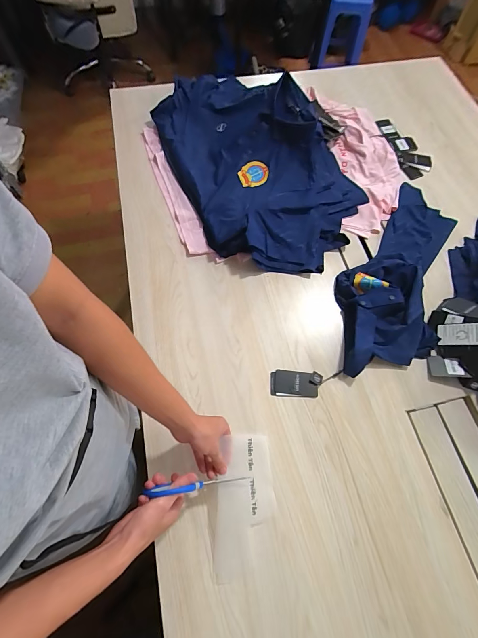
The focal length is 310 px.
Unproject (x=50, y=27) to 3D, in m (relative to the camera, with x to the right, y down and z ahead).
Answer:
(-1.046, -1.612, 1.711)

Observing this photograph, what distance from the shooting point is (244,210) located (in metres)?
0.730

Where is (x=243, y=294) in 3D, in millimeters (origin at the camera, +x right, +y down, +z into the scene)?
(11, -58, 727)

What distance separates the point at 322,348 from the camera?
67.2cm

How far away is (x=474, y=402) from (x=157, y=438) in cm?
65.1

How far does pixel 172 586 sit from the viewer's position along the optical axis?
1.668 feet

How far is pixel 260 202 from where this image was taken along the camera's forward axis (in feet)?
2.430

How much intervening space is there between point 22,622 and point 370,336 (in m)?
0.648

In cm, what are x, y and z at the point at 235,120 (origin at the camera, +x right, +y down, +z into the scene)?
(-1.0, -53.4, 83.1)

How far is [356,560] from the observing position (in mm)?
526

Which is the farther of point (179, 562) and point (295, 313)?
point (295, 313)

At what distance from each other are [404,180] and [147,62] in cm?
208.4

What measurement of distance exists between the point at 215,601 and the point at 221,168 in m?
0.907

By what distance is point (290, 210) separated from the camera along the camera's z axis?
741 millimetres

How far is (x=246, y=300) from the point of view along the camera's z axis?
72.1 centimetres

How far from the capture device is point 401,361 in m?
0.661

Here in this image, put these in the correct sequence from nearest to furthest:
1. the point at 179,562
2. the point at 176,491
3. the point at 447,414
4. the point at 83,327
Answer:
1. the point at 83,327
2. the point at 176,491
3. the point at 179,562
4. the point at 447,414

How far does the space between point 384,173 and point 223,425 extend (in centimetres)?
79.4

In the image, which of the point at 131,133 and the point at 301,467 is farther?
the point at 131,133

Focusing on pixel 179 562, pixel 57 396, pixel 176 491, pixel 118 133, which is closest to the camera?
pixel 57 396

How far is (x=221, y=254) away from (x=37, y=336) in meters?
0.527

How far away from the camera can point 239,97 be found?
2.865 feet
